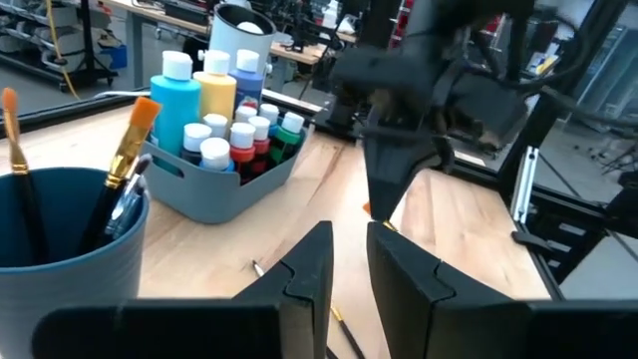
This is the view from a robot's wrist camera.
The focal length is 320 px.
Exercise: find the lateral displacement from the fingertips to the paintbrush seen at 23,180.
17.5 cm left.
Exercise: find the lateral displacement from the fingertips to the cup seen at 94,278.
12.1 cm left.
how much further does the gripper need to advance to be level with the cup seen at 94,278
Roughly 3.3 cm ahead of the tips.
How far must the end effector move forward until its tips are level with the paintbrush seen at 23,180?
6.8 cm.
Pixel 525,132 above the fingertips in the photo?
Yes.
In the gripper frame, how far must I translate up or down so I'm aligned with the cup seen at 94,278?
You'd move 4.2 cm down.
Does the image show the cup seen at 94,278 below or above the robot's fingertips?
In the image, the cup seen at 94,278 is below the robot's fingertips.
